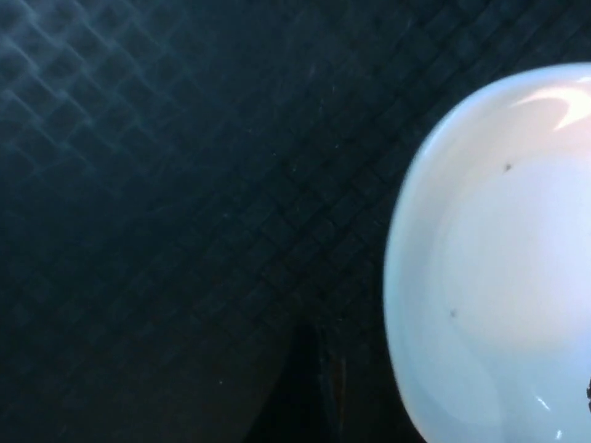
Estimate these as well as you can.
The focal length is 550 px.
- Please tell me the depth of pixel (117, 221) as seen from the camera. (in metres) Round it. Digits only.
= 0.17
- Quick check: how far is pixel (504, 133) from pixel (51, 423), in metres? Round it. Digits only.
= 0.17
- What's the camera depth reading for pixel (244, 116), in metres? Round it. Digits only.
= 0.17
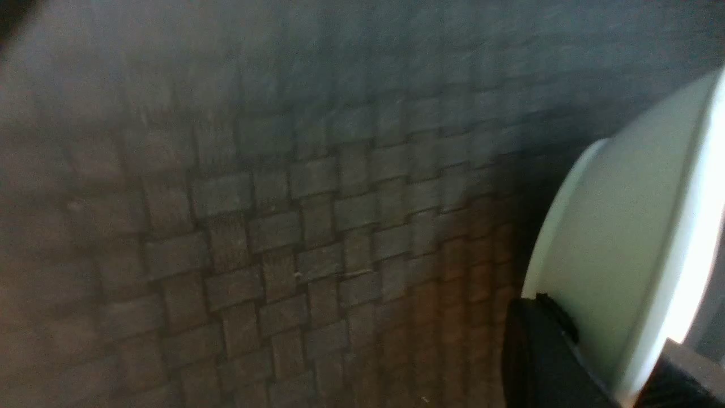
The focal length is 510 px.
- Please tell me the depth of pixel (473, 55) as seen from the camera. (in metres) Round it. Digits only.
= 0.13
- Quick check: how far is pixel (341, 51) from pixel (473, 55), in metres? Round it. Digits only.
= 0.04
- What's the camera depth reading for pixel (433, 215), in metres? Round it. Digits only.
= 0.14
